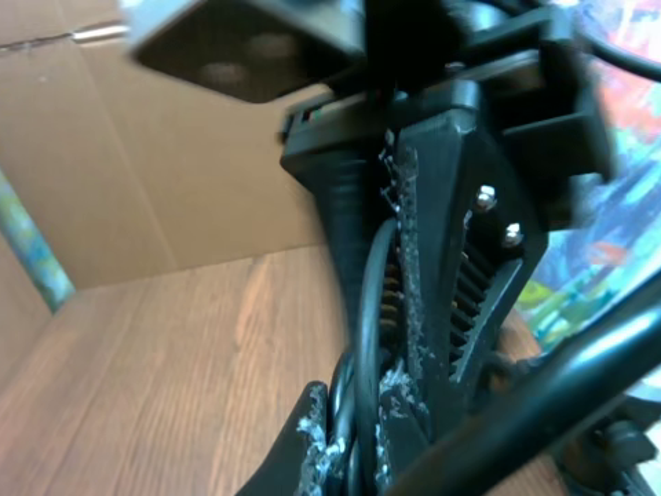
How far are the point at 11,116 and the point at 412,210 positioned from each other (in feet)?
2.846

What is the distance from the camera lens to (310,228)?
0.894m

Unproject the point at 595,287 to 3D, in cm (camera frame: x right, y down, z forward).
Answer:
(63.8, 9.5, 102.7)

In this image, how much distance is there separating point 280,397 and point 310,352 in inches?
3.38

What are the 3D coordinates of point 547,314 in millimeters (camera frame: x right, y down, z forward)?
(540, 166, 1073)

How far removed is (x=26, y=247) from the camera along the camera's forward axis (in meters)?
0.861

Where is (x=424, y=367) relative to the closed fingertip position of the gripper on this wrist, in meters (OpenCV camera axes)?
(0.016, -0.005, 0.010)

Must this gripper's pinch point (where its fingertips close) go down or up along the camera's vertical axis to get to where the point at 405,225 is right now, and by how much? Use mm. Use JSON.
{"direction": "up", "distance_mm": 40}

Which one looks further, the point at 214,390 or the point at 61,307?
the point at 61,307

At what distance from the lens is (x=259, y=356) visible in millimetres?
678

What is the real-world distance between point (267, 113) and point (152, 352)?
1.428ft

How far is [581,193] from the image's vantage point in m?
0.133

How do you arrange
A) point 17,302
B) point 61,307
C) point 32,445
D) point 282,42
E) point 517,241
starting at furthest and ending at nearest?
point 61,307 → point 17,302 → point 32,445 → point 517,241 → point 282,42

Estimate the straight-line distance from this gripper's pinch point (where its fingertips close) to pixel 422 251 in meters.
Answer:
0.039

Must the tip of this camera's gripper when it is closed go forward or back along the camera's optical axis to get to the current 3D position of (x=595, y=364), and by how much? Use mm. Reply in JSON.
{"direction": "back", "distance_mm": 48}

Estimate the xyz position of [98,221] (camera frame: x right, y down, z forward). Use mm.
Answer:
(-431, -50, 865)

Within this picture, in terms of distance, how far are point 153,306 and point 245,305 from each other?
18.6cm

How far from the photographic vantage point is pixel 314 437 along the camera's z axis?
0.227ft

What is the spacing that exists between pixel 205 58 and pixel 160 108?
0.721m

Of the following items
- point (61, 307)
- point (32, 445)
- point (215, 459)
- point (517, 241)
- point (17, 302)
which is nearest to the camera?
point (517, 241)

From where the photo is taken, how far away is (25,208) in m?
0.848

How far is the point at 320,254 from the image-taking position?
0.885m

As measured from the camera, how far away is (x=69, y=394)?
2.270ft

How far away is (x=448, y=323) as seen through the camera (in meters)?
0.110

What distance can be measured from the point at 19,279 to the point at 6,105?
294 millimetres

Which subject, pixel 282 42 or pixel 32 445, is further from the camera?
pixel 32 445

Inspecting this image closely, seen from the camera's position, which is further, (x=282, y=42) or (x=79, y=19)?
(x=79, y=19)
